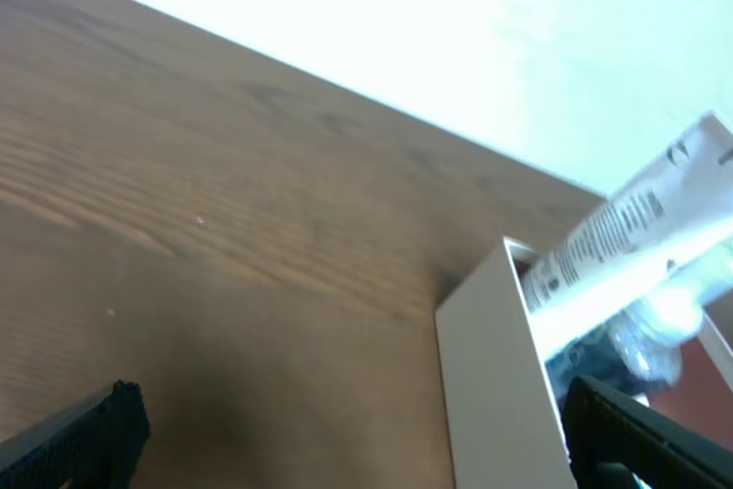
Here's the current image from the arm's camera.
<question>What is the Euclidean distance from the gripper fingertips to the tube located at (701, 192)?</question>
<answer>My estimate: 20.2 centimetres.</answer>
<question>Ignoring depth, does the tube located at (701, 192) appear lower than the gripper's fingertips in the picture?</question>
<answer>No.</answer>
